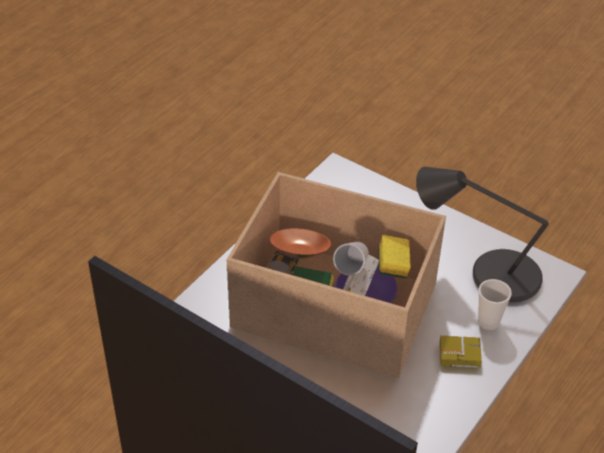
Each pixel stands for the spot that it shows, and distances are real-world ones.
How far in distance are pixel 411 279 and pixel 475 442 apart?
3.096 ft

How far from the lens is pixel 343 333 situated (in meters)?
2.310

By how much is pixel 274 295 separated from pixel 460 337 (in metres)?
0.430

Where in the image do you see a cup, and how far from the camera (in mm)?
(492, 303), 2367 mm

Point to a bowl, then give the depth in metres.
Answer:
(299,243), 2.475 metres

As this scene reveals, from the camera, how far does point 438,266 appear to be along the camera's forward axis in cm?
249.9

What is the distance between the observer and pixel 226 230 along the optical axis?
3915 millimetres

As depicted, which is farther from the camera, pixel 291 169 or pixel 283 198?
pixel 291 169

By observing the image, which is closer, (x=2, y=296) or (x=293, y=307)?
(x=293, y=307)

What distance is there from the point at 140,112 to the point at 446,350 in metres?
2.363

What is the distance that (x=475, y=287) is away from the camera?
253.8 cm

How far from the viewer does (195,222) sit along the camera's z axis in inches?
155.29

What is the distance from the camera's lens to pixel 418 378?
2344 mm

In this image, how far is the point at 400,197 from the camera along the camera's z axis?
2755mm

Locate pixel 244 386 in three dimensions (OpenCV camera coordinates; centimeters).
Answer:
(-10.9, 30.6, 206.9)

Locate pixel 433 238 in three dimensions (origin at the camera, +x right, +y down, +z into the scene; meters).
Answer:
(0.285, 0.026, 2.341)

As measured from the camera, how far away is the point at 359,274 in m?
2.383

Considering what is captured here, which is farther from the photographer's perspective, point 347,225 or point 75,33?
point 75,33

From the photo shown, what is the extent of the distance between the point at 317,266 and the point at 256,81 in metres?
2.114
